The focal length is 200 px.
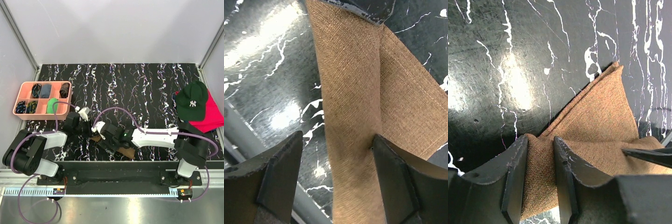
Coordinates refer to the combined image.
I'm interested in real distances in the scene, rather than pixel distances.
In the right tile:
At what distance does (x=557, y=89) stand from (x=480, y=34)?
7.6cm

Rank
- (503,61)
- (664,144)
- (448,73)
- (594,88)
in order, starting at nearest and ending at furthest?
(448,73), (503,61), (594,88), (664,144)

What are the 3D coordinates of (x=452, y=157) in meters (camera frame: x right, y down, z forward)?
(-0.067, 0.028, 0.114)

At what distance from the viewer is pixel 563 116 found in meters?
0.178

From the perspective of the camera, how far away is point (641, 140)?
27.0cm

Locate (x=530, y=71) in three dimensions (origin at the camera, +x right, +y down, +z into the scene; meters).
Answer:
(-0.023, -0.031, 0.148)

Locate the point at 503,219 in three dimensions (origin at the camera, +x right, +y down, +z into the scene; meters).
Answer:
(-0.019, 0.037, 0.065)

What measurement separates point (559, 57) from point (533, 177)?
0.328 ft

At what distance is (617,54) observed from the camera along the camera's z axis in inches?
9.11

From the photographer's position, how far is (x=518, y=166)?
0.094 meters

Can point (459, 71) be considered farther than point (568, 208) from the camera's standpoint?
Yes

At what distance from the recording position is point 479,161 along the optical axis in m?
0.128

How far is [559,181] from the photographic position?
0.348ft

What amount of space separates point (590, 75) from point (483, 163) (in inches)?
5.18

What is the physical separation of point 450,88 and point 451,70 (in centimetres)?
1.0

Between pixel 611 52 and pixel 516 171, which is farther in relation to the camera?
pixel 611 52

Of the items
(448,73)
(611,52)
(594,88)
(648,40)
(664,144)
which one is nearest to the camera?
(448,73)

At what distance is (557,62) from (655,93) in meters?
0.219

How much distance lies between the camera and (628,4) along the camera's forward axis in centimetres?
23.5

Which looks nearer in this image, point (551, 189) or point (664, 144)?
point (551, 189)

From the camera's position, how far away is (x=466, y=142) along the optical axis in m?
0.120

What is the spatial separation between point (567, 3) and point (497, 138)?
12.6cm

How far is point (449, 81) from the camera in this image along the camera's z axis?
10.8 centimetres
